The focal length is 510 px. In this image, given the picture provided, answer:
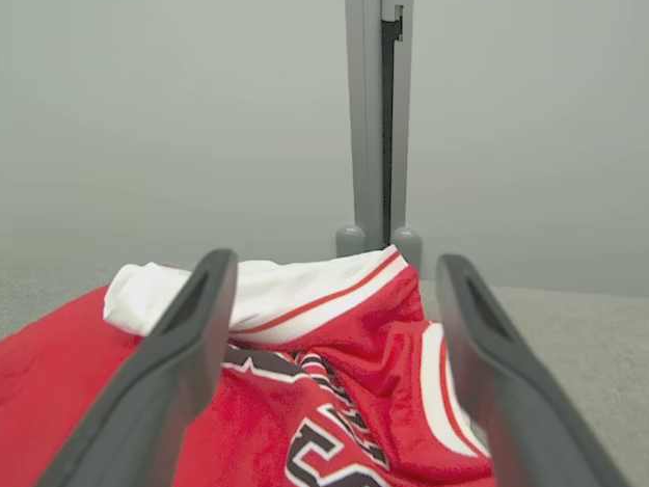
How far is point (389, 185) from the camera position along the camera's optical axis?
2.025 feet

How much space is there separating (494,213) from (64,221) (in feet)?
2.007

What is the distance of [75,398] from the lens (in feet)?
0.788

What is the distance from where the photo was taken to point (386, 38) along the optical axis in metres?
0.525

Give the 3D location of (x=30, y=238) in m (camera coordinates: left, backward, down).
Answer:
(0.459, -0.805, -0.009)

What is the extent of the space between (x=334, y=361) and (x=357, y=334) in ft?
0.060

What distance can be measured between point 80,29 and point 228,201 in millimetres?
263

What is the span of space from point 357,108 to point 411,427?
1.365 ft

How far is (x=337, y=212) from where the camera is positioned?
640mm

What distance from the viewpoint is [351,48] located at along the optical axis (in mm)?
531

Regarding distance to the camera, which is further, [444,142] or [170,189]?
[170,189]

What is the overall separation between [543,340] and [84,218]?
67.1cm

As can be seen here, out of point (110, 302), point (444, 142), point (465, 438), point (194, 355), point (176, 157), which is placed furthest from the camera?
point (176, 157)

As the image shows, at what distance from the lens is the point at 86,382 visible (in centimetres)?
24.6

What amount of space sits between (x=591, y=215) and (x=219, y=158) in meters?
0.444

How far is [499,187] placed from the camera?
56.9 centimetres

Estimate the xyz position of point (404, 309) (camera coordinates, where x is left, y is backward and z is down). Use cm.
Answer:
(-4.5, -28.3, 3.7)

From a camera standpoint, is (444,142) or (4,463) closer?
(4,463)

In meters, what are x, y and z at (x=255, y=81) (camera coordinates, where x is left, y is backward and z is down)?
(0.077, -0.574, -0.183)

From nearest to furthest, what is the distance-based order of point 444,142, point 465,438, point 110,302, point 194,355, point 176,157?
point 194,355 < point 465,438 < point 110,302 < point 444,142 < point 176,157

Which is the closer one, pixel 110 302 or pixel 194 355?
pixel 194 355

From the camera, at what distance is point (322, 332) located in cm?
25.0

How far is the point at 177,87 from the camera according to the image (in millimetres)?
602
